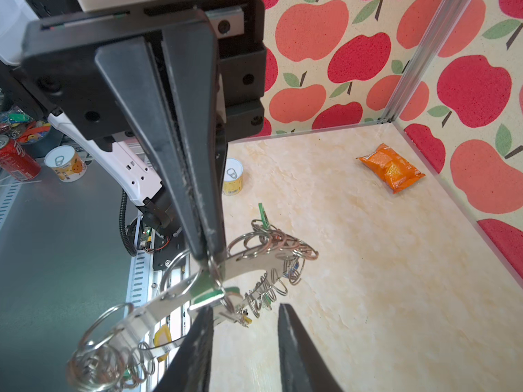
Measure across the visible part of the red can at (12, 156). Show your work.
True size ≈ 7.0 cm
Opposite edges: (2, 168), (21, 147)
Size in pixels = √((21 − 2)² + (168 − 147)²) = 28 px
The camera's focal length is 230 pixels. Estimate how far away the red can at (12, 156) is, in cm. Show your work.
Depth = focal length × true size ÷ size in pixels = 230 × 7.0 ÷ 28 = 57.5 cm
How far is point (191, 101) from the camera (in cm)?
8.4
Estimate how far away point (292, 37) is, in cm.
59.0
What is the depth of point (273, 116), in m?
0.768
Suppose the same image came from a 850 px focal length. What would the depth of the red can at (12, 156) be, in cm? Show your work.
Depth = focal length × true size ÷ size in pixels = 850 × 7.0 ÷ 28 = 212.5 cm
